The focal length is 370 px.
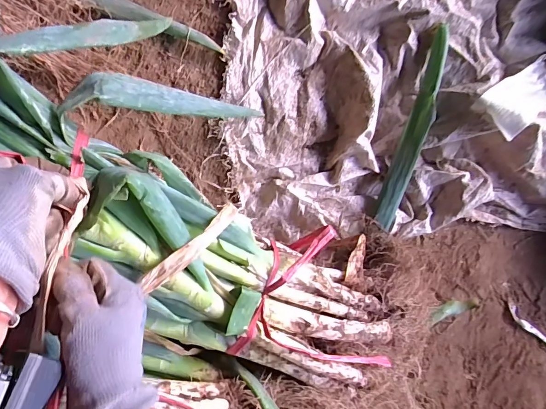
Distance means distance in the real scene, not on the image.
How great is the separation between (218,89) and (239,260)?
264mm

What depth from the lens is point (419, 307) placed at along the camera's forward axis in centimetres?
56.0

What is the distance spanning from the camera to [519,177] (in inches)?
23.32

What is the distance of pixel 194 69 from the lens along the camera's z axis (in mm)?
526

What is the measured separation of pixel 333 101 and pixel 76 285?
1.433 feet

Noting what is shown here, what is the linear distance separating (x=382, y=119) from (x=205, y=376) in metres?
0.443

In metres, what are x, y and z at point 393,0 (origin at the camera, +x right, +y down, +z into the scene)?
(0.173, -0.297, 0.548)

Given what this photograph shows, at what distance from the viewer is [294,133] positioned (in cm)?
54.7

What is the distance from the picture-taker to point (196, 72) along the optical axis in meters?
0.526

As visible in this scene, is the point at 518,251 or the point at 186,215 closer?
the point at 186,215

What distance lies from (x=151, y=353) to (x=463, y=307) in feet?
1.571

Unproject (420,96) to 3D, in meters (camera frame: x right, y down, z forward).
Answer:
(0.214, -0.157, 0.554)

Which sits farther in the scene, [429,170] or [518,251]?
[518,251]

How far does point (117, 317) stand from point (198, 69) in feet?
1.260

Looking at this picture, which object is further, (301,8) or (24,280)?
(301,8)

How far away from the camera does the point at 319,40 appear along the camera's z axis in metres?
0.545

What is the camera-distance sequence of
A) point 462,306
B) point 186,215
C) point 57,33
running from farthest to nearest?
point 462,306 > point 186,215 > point 57,33

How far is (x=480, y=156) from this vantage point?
60.4 centimetres

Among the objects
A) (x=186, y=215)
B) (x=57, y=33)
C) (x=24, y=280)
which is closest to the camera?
(x=24, y=280)

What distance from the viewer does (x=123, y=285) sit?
0.925 ft

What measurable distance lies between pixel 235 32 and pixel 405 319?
47.1 centimetres

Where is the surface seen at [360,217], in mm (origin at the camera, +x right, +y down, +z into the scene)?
(127, 19, 552)

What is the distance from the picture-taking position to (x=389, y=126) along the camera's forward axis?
0.574 m
